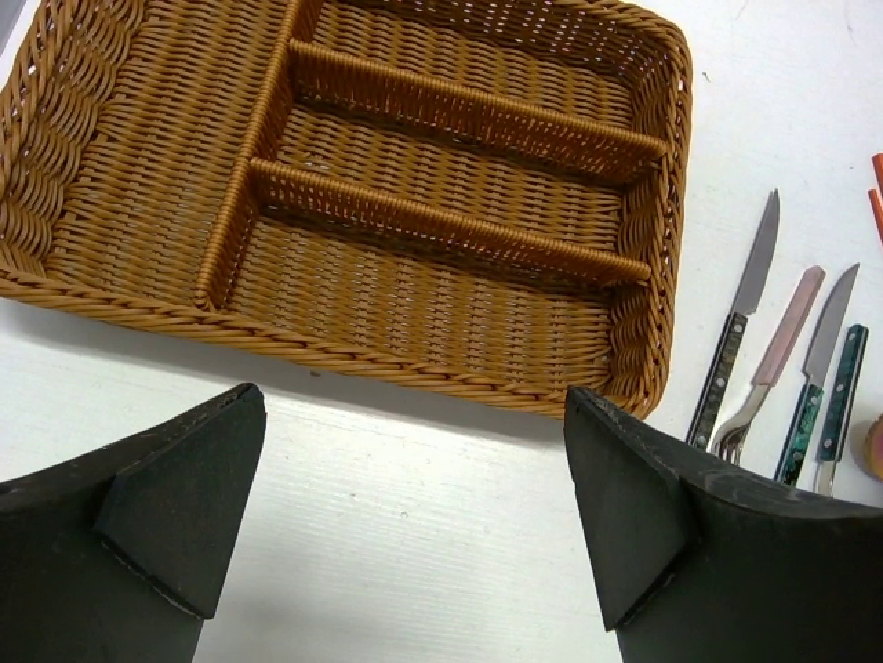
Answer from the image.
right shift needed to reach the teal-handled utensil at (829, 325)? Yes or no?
Yes.
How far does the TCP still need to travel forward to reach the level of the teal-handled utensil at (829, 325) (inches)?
7.8in.
